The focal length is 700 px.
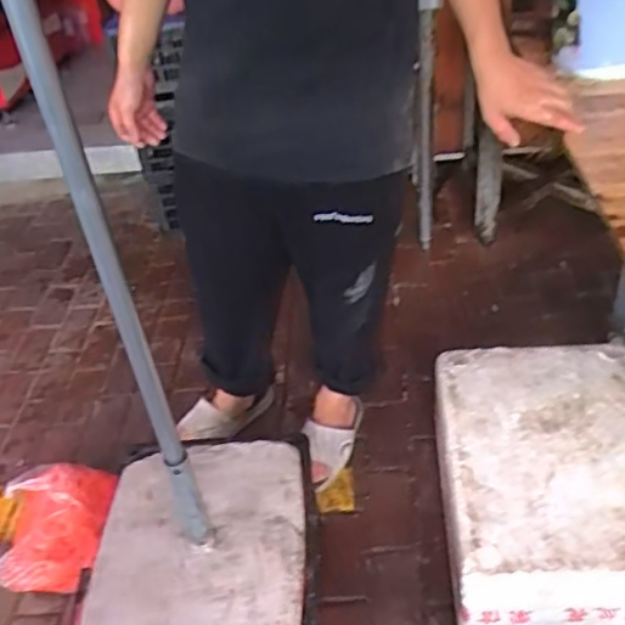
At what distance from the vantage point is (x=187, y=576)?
1.118m

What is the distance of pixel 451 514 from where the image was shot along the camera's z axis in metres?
1.246

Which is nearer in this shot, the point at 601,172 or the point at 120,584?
the point at 601,172

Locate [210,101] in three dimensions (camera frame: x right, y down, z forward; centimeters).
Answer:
(-14.6, -30.5, 102.4)

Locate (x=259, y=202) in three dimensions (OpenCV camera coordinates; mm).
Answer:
(-87, -183, 1168)

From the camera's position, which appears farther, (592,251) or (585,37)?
(592,251)

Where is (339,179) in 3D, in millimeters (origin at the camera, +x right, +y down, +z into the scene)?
(43, -209, 1098)

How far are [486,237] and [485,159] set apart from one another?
273 mm

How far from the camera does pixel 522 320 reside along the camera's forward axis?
6.354 feet

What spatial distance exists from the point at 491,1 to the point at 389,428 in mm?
1012

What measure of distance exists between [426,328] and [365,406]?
0.376 m

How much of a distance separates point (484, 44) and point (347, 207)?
0.308 m

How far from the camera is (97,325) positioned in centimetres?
216.3

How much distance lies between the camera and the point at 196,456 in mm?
1297

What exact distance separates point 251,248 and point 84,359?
3.374 ft

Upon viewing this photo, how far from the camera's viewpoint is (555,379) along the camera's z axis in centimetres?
140.0

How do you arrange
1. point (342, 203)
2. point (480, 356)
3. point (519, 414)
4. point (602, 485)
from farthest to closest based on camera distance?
point (480, 356), point (519, 414), point (602, 485), point (342, 203)

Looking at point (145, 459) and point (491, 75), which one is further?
point (145, 459)

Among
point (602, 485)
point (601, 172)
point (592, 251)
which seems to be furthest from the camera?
point (592, 251)

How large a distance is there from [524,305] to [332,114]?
3.731ft

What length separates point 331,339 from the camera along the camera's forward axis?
131.4cm

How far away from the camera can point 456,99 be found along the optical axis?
2.319 m

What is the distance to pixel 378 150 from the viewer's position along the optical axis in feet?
3.546
